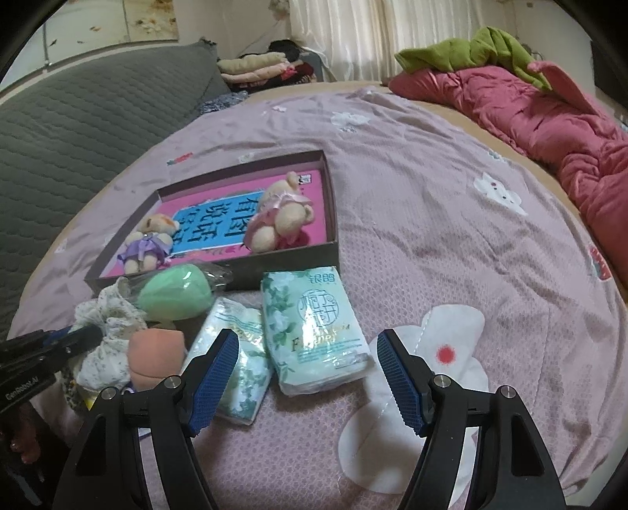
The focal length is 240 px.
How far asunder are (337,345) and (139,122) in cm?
112.0

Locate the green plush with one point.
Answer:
(177,292)

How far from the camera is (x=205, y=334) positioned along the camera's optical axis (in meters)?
0.15

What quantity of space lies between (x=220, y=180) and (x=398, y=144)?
304mm

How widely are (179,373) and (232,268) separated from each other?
87 mm

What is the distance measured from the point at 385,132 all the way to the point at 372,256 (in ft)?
1.13

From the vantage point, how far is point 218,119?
70.0 centimetres

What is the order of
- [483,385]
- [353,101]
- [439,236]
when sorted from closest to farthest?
[483,385], [439,236], [353,101]

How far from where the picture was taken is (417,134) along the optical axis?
0.40 m

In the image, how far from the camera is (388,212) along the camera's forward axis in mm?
241

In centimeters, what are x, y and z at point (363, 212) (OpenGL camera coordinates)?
(5.6, 5.9, -24.4)

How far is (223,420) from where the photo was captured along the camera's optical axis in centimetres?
12.8

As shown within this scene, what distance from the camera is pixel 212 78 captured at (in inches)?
45.63

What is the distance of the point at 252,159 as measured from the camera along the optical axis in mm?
402

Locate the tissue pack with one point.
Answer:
[314, 334]

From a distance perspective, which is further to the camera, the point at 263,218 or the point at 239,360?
the point at 263,218

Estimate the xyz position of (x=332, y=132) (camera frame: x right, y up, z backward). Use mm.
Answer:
(44, 268, -421)

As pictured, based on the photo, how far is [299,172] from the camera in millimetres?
344
